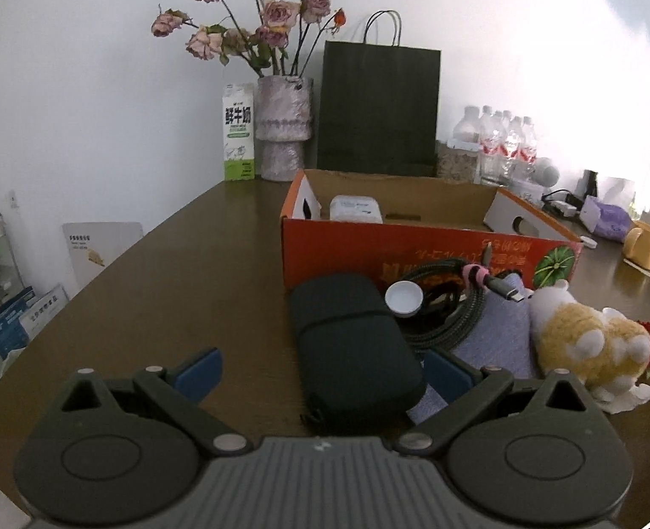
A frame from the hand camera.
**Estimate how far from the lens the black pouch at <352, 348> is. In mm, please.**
192 millimetres.

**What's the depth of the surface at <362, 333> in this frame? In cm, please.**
20 centimetres.

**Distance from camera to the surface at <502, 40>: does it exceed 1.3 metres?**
No.

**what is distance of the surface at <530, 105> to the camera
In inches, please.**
25 inches.

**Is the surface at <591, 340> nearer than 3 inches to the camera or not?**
No.

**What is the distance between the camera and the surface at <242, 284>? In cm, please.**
31 centimetres.

